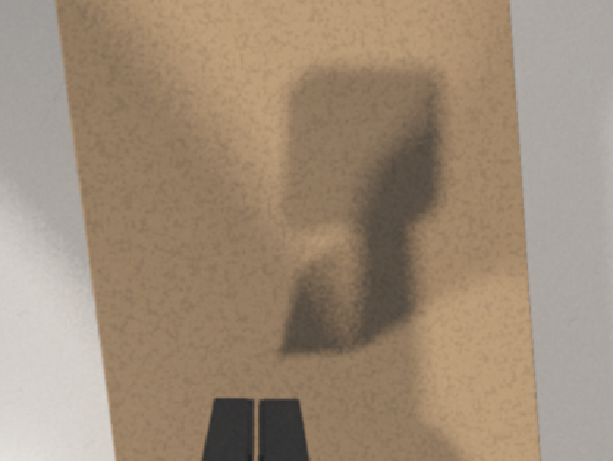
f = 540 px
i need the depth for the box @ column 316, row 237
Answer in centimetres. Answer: Approximately 15 cm.
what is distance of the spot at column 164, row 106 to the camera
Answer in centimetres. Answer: Approximately 14 cm.
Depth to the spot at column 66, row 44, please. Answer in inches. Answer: Approximately 5 in.
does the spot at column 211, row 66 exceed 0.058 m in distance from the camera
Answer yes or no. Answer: Yes.
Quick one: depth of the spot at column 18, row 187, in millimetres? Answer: Approximately 202 mm.
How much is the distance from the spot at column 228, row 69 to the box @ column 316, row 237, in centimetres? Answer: Approximately 5 cm.
